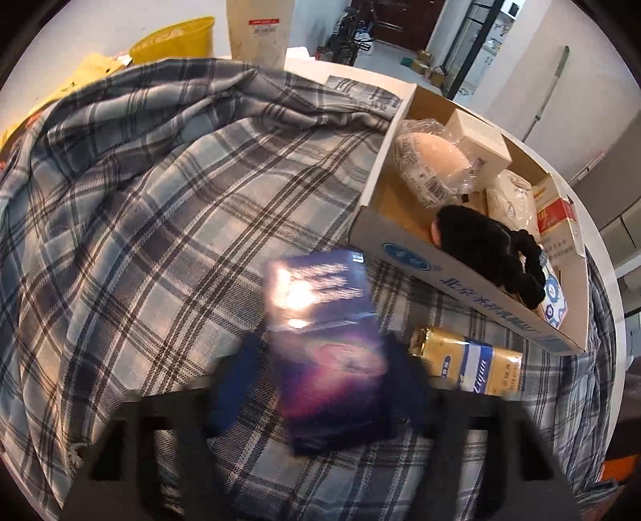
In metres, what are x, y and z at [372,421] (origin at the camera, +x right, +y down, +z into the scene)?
(0.023, 0.067, 0.094)

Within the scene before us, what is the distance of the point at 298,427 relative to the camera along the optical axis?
0.092m

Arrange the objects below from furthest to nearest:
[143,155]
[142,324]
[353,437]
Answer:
[143,155] > [142,324] > [353,437]

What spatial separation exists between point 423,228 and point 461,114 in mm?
110

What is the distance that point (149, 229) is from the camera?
128 mm

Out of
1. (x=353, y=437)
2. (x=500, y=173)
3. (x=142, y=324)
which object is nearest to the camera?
(x=353, y=437)

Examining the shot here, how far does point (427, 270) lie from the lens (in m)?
0.133

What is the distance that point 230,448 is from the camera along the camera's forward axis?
3.95 inches

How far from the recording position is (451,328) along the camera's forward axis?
0.142 m

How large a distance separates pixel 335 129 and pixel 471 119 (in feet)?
0.401

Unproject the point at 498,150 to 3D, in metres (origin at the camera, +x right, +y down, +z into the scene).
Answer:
(0.144, -0.097, 0.142)

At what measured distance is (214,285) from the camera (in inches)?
5.21

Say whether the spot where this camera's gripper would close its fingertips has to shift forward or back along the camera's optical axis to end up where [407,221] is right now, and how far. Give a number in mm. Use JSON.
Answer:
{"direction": "forward", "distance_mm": 33}

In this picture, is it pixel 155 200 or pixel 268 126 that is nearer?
pixel 155 200

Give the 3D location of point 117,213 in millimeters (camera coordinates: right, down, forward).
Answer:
(-154, -44, 137)

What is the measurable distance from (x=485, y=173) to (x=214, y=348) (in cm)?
23.7

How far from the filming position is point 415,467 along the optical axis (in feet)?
0.347

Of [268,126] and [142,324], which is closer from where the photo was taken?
[142,324]

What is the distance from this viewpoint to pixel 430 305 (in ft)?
0.479

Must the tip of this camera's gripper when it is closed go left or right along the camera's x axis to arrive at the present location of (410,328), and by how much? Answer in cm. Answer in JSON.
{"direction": "right", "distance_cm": 5.4}

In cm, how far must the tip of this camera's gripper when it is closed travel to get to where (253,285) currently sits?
4.6

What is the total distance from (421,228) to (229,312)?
0.138 metres

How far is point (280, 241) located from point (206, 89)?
0.139 meters

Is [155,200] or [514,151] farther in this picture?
[514,151]

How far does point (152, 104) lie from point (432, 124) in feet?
0.677

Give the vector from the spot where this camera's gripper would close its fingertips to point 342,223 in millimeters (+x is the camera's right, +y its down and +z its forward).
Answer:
(15, -65, 28)

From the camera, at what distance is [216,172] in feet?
0.520
